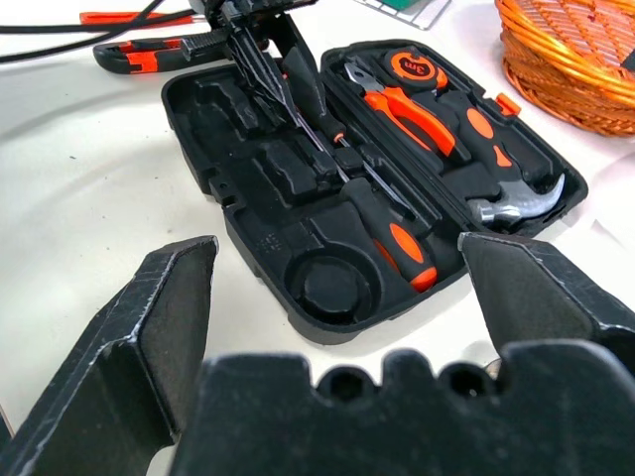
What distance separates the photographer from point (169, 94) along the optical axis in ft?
0.94

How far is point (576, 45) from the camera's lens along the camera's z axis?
1.619 ft

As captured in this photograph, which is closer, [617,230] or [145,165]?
[145,165]

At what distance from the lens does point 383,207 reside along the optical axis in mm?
269

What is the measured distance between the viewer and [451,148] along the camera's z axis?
0.31 m

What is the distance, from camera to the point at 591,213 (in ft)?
1.11

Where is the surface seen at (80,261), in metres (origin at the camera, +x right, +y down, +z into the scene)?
(-0.135, 0.014, 0.224)

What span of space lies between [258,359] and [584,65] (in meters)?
0.40

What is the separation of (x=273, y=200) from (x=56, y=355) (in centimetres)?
15.0

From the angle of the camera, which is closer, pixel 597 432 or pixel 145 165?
pixel 597 432

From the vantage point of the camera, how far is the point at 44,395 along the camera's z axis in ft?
0.19

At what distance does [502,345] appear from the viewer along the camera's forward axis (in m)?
0.09

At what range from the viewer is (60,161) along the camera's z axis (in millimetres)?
263

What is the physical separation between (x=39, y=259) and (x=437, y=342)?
0.24m

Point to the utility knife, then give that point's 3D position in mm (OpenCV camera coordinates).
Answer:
(150,55), at (-139, -154, 329)

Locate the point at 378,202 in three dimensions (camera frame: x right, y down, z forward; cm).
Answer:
(4.4, -2.3, 26.9)

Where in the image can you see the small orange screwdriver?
(120, 16)

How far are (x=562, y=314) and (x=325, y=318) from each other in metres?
0.16

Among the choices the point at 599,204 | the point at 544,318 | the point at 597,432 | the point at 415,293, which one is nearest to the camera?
the point at 597,432
